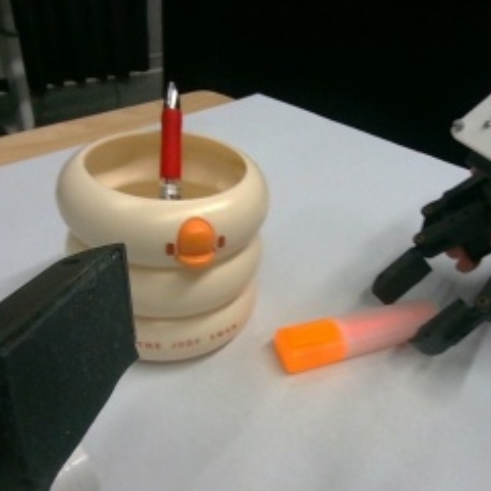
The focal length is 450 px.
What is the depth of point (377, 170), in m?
0.50
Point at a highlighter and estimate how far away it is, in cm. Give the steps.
Location: (316, 342)
Edge pixels: (351, 313), (362, 355)
Apparent size = sqrt((362 - 351)**2 + (355 - 313)**2) = 43 px
True size ~ 2.6 cm
Depth = focal length * true size / apparent size = 450 * 2.6 / 43 = 27.2 cm
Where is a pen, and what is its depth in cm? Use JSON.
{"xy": [170, 117], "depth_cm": 24.2}
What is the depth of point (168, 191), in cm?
24.1
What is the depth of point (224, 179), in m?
0.26
